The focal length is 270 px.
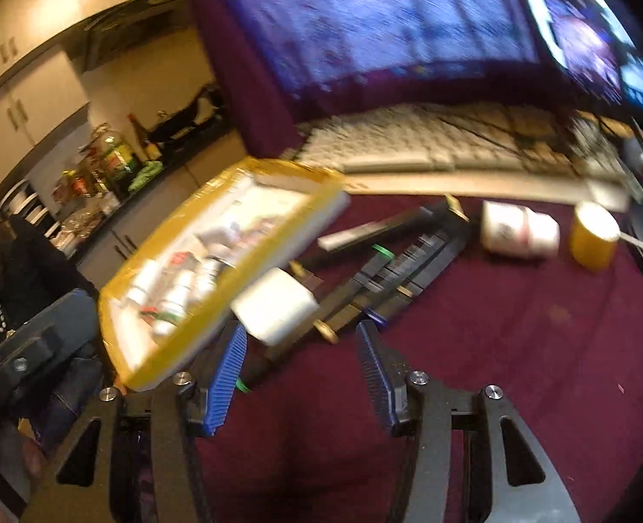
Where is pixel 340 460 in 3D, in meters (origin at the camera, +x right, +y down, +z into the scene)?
(0.012, 0.106, 0.113)

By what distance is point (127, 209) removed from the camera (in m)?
0.740

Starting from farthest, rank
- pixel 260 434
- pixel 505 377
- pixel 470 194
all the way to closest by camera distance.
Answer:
pixel 470 194 → pixel 260 434 → pixel 505 377

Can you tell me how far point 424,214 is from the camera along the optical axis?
0.647 feet

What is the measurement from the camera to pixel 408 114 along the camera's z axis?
0.295 metres

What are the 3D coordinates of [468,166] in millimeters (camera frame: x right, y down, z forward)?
(156, -97, 234)

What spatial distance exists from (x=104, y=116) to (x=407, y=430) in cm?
156.2

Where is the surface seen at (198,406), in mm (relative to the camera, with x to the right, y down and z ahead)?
(-36, 44, 65)

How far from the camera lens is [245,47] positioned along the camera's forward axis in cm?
27.6

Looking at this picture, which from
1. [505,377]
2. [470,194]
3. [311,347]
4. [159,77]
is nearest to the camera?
[505,377]

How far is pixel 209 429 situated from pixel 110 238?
3.157ft

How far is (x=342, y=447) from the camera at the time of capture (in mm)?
118

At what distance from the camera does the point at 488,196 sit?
0.208 metres

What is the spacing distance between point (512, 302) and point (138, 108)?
1.572 metres

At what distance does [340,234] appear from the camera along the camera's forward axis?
0.818 feet

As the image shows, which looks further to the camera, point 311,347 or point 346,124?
point 346,124

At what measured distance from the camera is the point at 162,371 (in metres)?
0.178

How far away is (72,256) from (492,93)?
3.715ft

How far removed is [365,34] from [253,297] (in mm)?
333

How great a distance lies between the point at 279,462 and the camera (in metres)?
0.120

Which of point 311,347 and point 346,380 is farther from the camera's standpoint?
point 311,347

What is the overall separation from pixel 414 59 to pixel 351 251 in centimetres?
25.8

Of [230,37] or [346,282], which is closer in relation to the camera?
[346,282]
